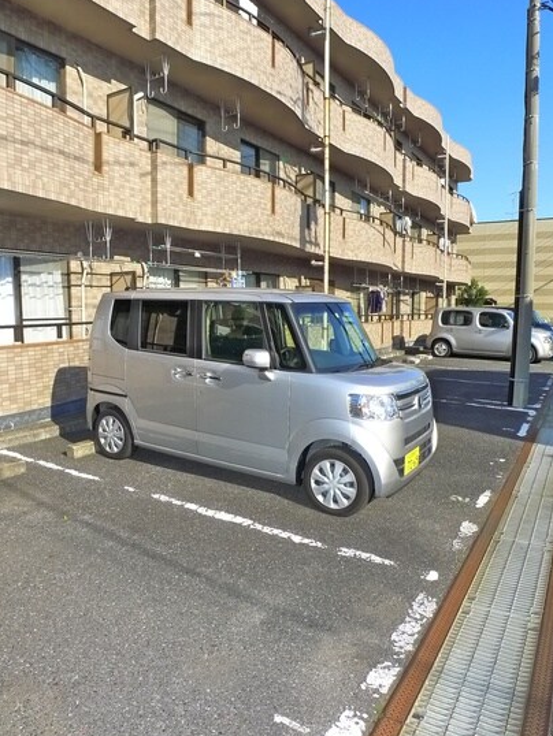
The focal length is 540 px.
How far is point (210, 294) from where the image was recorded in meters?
5.03

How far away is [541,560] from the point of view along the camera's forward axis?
3.80 m

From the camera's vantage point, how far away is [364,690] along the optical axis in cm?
242

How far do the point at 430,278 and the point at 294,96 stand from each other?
15163 millimetres

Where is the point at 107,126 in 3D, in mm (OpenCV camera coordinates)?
(-2662, -3800, 8526)

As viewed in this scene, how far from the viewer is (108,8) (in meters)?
7.39

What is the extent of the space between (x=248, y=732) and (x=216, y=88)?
1042 centimetres

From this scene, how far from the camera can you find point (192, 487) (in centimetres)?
498

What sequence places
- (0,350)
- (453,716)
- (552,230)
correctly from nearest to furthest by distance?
(453,716) < (0,350) < (552,230)

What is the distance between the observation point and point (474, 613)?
10.2ft

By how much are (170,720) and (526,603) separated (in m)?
2.17

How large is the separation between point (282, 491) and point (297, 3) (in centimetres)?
1168

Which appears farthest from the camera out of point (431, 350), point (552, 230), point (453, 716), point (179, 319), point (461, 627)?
point (552, 230)

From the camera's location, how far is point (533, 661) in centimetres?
267

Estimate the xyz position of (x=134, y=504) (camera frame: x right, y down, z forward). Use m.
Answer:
(-1.20, 1.15, 4.56)

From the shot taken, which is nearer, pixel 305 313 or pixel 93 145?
pixel 305 313

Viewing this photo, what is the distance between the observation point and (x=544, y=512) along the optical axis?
15.5 feet

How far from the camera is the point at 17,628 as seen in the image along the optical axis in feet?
9.19

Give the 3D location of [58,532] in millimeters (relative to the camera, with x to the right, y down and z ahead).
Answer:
(-1621, 1224, 3985)

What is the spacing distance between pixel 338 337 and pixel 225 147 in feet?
25.7

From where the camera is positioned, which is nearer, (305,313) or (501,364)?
(305,313)

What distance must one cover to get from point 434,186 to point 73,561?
21.5m

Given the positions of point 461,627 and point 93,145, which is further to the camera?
point 93,145
